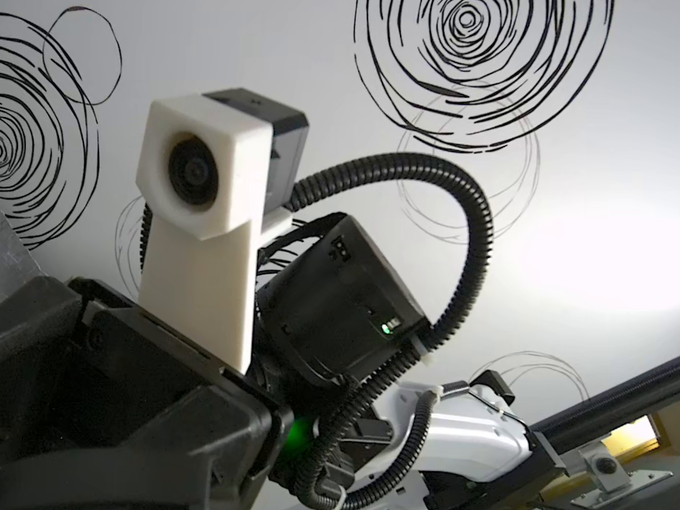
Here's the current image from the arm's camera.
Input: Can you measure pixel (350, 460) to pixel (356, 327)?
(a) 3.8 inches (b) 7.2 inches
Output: a
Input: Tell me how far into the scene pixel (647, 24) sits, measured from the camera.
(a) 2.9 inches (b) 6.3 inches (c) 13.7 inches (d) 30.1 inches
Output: d
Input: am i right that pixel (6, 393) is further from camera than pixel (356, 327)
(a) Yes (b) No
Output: b
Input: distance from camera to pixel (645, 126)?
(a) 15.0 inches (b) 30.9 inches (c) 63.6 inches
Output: b
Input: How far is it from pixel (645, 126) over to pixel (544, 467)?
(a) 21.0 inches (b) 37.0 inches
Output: a
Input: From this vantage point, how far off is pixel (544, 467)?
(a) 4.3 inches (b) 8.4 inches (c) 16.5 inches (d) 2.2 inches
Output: c
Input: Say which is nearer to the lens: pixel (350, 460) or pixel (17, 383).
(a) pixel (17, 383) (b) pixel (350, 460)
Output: a
